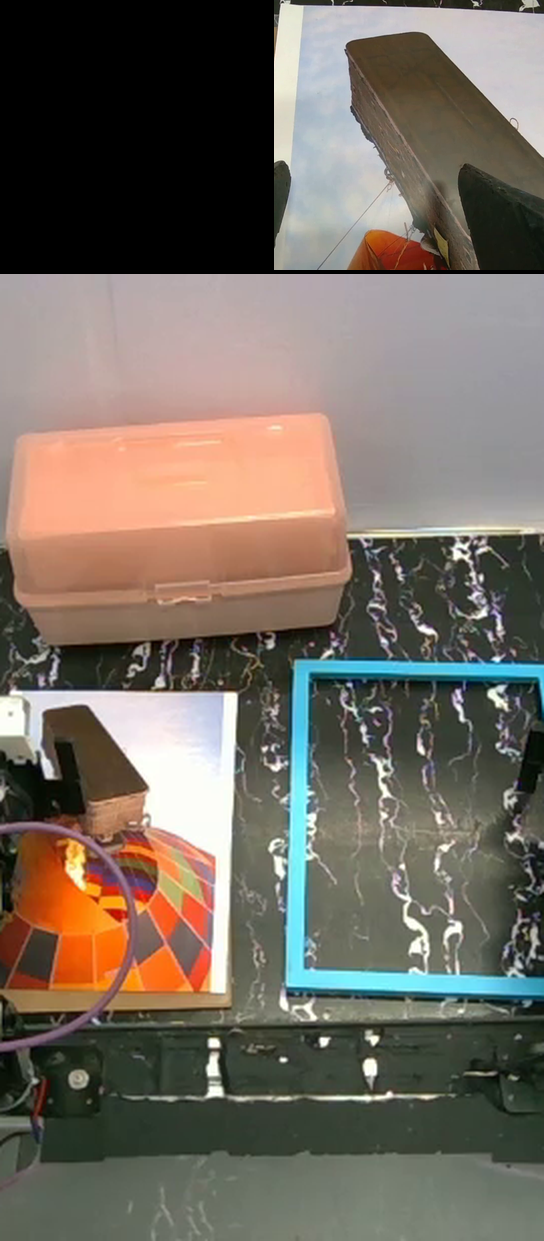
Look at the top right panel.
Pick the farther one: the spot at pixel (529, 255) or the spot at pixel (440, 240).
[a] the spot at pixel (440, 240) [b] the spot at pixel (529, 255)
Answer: a
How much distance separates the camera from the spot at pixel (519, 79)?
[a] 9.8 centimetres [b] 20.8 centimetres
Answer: b
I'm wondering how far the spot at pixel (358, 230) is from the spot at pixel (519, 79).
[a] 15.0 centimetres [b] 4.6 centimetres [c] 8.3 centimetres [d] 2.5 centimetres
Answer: a
